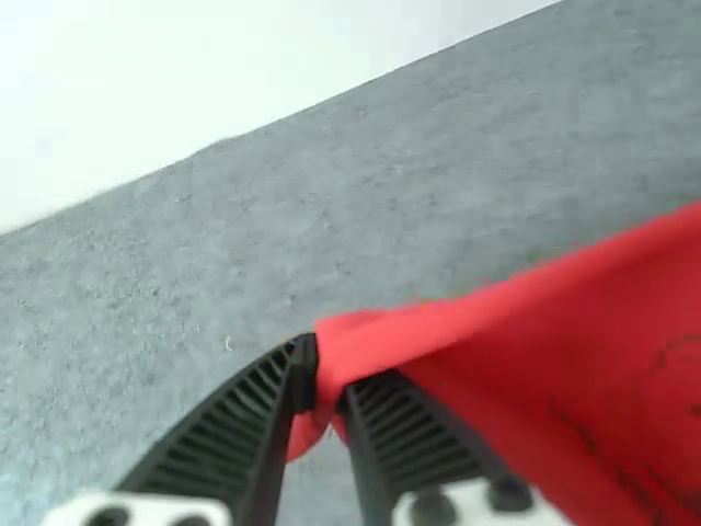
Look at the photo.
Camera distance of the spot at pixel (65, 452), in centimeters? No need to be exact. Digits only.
32
